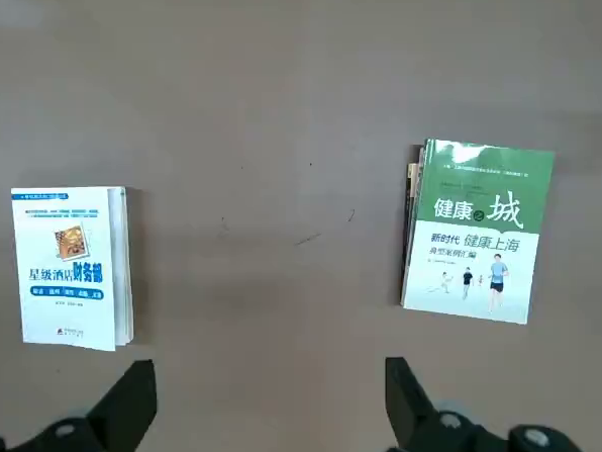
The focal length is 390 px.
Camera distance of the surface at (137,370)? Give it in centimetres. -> The camera is 12.6 centimetres from the surface at (137,370).
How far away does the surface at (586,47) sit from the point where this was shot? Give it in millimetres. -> It's roughly 556 millimetres from the lens.
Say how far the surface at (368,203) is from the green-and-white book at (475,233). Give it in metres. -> Looks like 0.153 metres.
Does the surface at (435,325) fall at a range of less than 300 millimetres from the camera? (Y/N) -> N
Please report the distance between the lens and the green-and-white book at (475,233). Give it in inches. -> Somewhere near 21.4 inches.
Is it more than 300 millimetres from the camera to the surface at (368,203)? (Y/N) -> Y
